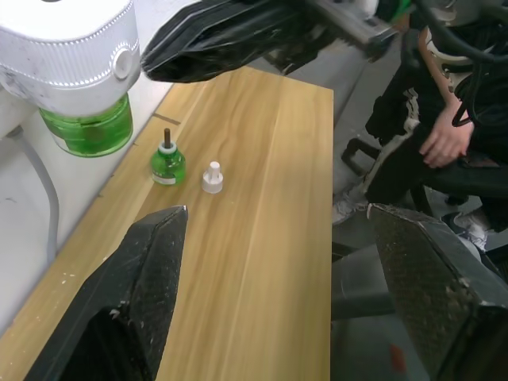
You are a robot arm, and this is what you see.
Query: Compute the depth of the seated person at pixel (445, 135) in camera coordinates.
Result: Around 31.1 inches.
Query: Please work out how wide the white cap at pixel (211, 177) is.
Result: Around 1.0 inches.
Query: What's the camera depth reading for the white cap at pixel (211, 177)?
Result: Around 15.3 inches.
